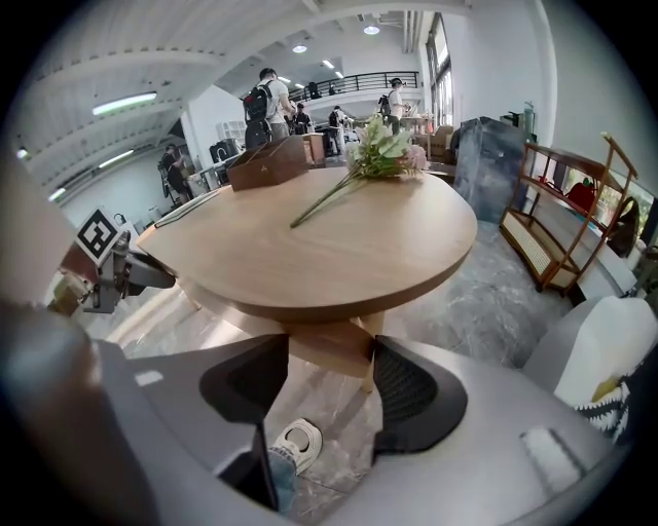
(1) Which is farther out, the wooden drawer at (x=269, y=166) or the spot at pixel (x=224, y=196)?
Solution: The spot at pixel (x=224, y=196) is further away.
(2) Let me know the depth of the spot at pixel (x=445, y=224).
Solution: 11.4 cm from the camera.
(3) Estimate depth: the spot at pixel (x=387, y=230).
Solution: Close to 11.6 cm.
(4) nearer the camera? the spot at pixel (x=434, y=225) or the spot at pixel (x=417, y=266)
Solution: The spot at pixel (x=417, y=266) is nearer.
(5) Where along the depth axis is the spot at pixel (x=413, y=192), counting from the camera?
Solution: It's about 18.4 cm away.
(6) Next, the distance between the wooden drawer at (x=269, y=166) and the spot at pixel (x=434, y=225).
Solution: Somewhere around 36.6 cm.
